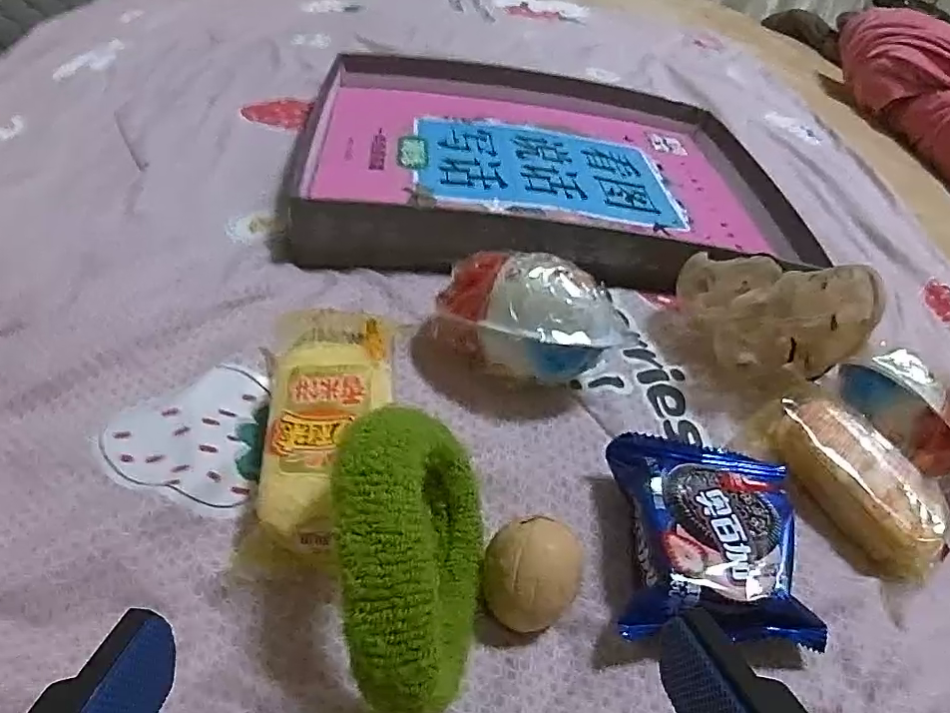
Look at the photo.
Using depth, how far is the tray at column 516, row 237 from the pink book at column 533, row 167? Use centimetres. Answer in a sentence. The 3D distance between the tray at column 516, row 237 and the pink book at column 533, row 167 comes to 11.4 centimetres.
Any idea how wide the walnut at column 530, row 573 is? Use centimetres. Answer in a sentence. The breadth of the walnut at column 530, row 573 is about 2.9 centimetres.
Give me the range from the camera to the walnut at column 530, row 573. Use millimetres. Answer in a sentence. In this image, the depth of the walnut at column 530, row 573 is roughly 166 millimetres.
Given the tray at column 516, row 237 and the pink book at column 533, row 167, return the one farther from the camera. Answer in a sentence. For the tray at column 516, row 237 versus the pink book at column 533, row 167, the deeper object is the pink book.
